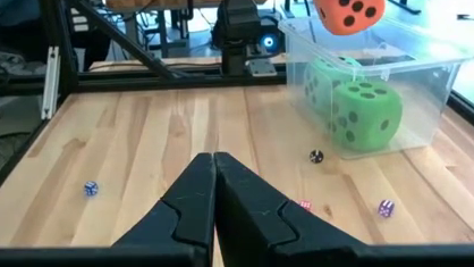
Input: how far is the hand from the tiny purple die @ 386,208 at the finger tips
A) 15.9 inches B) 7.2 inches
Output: A
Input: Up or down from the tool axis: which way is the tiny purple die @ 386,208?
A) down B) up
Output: A
